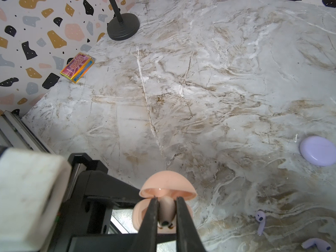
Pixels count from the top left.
What depth does the camera see the pale pink earbud located at column 166, row 210 at? Answer: Roughly 95 millimeters.
Quick one: depth of the spot at column 208, row 8? Answer: Roughly 462 millimeters.
please estimate depth for the spot at column 220, row 113 Answer: Roughly 316 millimeters.
how far away is the spot at column 25, row 93 from the camera in this shot Answer: Roughly 449 millimeters.
Compared to the spot at column 239, row 125, how much farther from the lens is the spot at column 12, row 75? Answer: Roughly 109 millimeters.
